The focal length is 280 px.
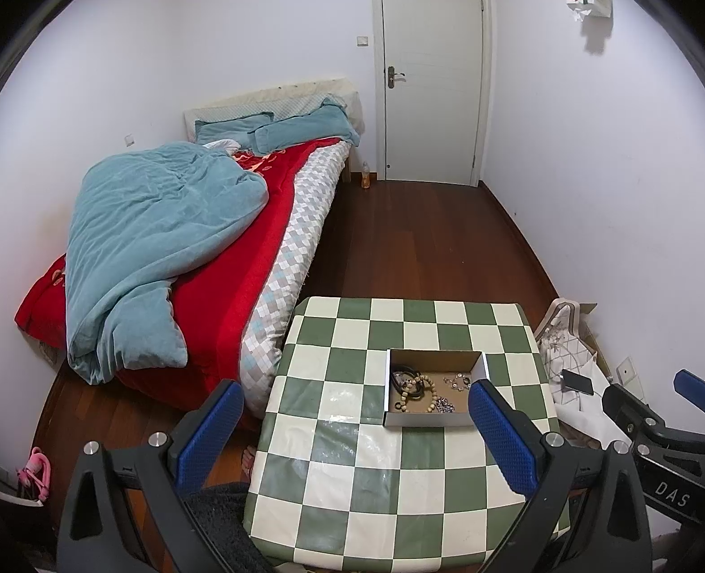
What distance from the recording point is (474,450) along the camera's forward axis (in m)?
0.374

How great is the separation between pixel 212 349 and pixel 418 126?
2179 millimetres

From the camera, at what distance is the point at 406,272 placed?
1.381m

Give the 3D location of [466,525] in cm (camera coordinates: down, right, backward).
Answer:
(36.7, 17.8, -27.7)

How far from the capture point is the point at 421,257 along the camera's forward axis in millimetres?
1474

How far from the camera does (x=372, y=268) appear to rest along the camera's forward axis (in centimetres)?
141.7

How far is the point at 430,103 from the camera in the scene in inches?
69.75

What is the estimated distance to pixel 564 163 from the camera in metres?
0.955

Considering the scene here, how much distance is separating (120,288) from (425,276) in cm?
126.6

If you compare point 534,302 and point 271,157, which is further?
point 271,157

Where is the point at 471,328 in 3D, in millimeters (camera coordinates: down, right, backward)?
(91, 266, -569)

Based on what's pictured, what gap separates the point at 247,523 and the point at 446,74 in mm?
2556

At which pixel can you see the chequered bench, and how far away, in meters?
[352,490], 0.343 meters

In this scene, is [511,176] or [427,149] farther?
[427,149]

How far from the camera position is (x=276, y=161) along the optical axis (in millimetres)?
1392

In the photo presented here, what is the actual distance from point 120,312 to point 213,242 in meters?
0.329

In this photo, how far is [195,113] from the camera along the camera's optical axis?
1820 millimetres

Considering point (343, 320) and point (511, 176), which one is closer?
point (343, 320)
